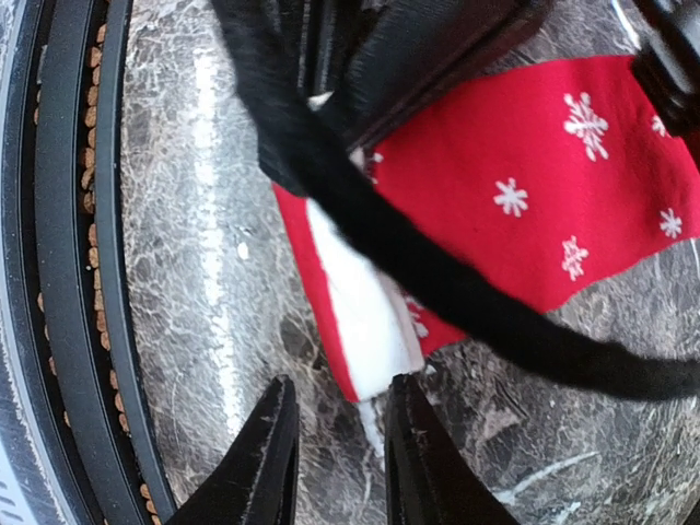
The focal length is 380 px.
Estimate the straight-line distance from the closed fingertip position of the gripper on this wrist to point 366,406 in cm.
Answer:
4.2

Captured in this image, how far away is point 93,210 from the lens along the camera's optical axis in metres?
0.114

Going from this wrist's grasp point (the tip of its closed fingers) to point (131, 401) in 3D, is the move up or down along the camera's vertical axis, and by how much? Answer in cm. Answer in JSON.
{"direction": "down", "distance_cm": 2.0}

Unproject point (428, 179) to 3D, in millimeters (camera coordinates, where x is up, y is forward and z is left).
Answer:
(24, 105, -26)

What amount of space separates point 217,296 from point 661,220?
161 millimetres

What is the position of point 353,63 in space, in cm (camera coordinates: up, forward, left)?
(3.9, 6.7, -0.3)

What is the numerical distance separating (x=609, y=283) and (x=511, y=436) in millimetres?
70

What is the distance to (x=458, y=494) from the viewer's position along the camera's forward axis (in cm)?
4.2

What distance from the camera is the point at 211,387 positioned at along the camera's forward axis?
0.115 m

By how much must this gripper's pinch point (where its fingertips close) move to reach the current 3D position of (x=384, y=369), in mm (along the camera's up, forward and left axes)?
(1, 19, -11)

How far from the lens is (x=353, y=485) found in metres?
0.120

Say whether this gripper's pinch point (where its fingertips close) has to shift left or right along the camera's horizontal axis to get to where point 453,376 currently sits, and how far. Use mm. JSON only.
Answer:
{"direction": "right", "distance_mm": 37}

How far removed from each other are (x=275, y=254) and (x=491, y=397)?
0.089 m

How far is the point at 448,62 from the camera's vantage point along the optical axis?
67 millimetres

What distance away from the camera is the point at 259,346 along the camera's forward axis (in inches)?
4.51

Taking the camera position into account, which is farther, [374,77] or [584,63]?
[584,63]

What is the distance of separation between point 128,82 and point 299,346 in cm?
10.7

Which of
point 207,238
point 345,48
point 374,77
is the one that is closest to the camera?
point 374,77

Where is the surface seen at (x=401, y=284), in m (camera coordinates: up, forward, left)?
(-0.006, 0.105, -0.018)

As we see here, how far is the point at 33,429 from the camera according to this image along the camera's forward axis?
10.9 cm

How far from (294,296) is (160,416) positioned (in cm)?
6.6

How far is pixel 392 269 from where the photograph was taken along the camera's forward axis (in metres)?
0.102

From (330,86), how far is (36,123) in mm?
116

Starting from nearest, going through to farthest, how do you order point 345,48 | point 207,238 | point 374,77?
point 374,77 < point 345,48 < point 207,238

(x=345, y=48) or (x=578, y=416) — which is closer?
(x=345, y=48)

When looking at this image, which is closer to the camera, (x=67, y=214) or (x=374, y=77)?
(x=374, y=77)

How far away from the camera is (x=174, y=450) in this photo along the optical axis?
0.116 meters
